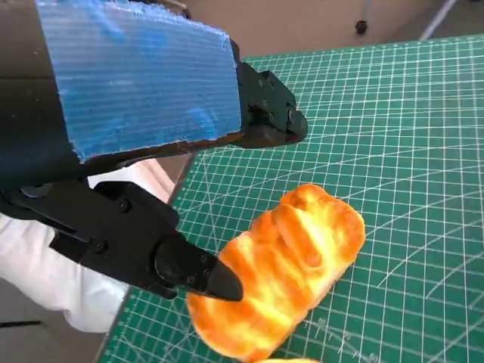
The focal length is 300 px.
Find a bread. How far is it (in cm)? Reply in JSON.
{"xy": [301, 245], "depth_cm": 16.3}
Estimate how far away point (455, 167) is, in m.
0.201
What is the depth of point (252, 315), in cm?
15.5
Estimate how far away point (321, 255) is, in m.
0.160
